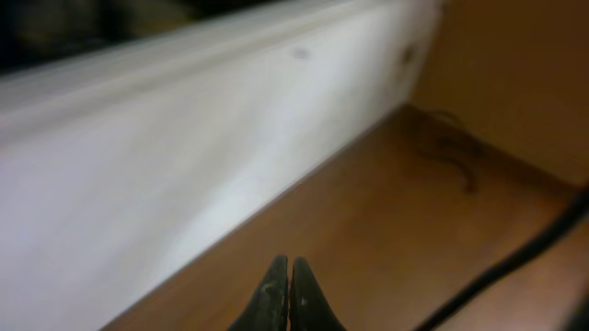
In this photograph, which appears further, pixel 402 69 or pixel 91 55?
pixel 402 69

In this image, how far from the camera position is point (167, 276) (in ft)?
1.74

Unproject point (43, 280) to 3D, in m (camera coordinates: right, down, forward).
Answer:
(-0.289, 0.132, 0.341)

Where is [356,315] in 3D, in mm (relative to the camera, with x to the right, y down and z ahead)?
(107, 260, 516)

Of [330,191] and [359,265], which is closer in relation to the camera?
[359,265]

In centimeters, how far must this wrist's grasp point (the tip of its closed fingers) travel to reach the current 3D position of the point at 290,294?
2.4

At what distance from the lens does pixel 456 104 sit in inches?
35.83

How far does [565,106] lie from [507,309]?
51.9 centimetres

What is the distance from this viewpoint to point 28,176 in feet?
0.88

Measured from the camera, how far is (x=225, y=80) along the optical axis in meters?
0.38

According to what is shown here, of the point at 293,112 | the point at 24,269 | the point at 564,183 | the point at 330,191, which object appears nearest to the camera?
the point at 24,269

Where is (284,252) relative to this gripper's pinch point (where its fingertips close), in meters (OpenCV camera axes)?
(-0.019, 0.136, 0.493)

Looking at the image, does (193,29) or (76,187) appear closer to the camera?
(76,187)

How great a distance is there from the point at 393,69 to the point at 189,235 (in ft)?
2.06

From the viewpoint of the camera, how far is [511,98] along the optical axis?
2.608ft

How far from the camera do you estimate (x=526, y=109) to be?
2.562 ft

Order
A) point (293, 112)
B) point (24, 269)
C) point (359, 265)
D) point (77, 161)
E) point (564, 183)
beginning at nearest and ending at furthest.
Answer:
point (77, 161) → point (24, 269) → point (293, 112) → point (359, 265) → point (564, 183)

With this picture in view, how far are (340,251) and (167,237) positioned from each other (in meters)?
0.32

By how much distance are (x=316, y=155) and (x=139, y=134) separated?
439 mm

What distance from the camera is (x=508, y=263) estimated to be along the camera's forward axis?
2.008 ft

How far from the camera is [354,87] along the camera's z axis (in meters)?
0.66

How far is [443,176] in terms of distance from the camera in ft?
2.54

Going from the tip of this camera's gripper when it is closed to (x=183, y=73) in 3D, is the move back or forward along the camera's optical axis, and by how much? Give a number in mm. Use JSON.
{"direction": "forward", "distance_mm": 239}

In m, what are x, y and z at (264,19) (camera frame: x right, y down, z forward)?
(-0.041, -0.198, 0.402)

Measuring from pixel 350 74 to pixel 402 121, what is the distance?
15.30 inches

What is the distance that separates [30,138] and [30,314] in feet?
0.79

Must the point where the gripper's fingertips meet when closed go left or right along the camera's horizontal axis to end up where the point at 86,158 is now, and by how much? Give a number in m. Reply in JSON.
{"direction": "left", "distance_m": 0.211}
